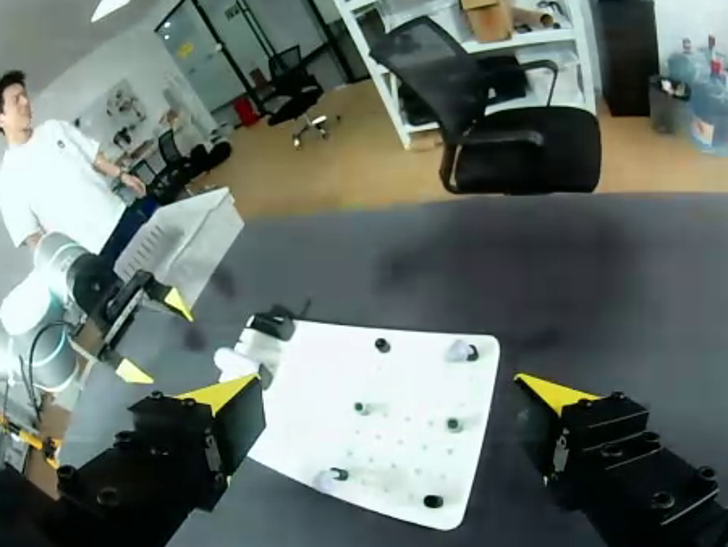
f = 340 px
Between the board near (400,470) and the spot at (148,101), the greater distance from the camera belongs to the spot at (148,101).
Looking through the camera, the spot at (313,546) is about 21.5 cm away.
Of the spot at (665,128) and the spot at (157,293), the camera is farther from the spot at (665,128).
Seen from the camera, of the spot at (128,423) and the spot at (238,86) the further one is the spot at (238,86).
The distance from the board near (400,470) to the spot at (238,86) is 492.0 cm.
